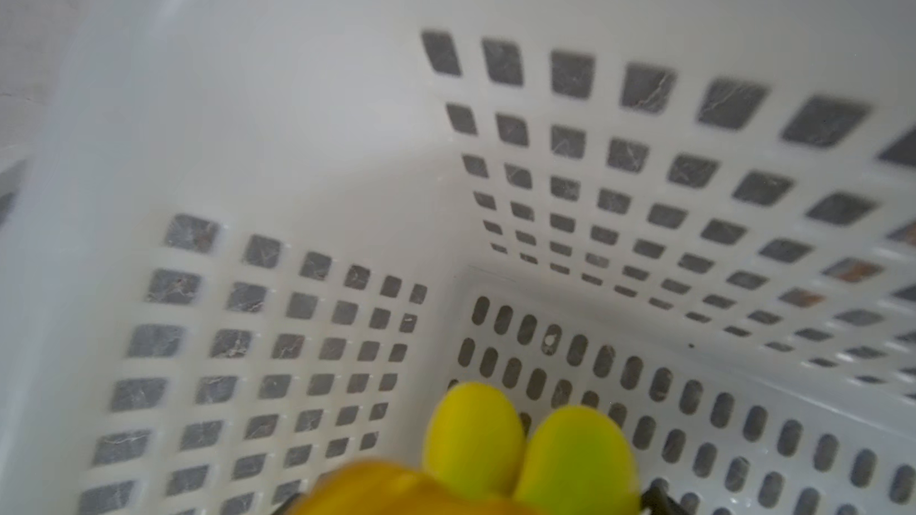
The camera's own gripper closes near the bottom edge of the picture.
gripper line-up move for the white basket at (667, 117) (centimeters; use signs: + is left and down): -2.5, -8.6
